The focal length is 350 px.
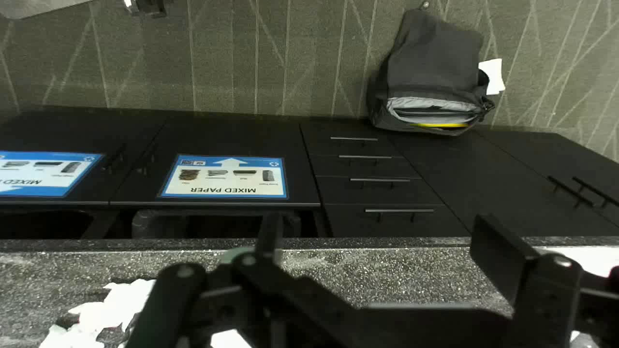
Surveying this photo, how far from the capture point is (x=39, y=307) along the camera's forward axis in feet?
2.068

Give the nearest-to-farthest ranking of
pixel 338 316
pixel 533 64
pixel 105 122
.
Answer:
1. pixel 338 316
2. pixel 105 122
3. pixel 533 64

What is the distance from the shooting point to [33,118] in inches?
44.89

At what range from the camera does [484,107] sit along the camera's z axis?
1.263 meters

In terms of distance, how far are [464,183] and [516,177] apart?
0.656ft

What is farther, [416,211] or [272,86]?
[272,86]

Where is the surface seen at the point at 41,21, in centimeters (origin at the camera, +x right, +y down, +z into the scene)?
(-88.3, -50.7, 116.3)

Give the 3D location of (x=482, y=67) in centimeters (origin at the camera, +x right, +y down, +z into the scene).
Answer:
(67.2, -42.8, 139.4)

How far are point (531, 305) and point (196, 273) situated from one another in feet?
0.289

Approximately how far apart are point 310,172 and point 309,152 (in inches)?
5.26

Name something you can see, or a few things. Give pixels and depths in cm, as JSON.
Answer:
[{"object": "paper", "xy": [111, 304], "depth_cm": 64.6}]

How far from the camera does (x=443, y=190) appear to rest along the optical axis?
912mm

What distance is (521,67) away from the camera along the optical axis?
144.5 centimetres

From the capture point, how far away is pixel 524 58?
1.428 meters

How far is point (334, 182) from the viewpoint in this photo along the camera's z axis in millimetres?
901

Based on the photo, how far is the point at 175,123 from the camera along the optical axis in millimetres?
1197

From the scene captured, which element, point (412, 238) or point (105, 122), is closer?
point (412, 238)

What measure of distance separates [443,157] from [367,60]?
485mm
